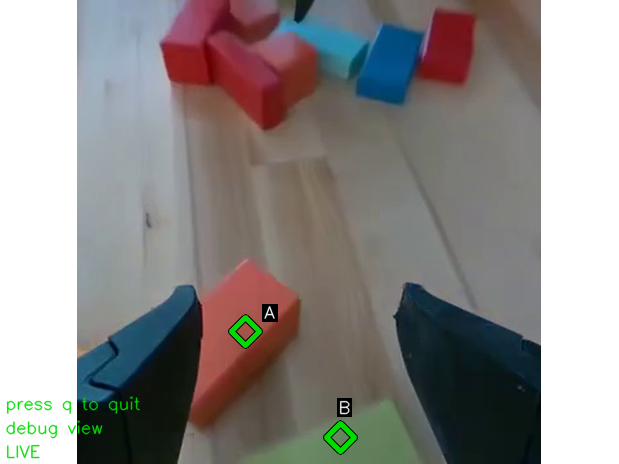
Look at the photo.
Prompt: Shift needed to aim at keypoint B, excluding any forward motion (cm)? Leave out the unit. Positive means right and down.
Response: [+1.9, +6.3]

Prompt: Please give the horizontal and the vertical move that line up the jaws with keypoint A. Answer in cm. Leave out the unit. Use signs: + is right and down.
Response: [-1.6, +3.1]

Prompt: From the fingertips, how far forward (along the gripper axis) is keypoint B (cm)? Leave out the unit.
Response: 1.8

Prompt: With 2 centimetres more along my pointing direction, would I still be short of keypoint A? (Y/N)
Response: Y

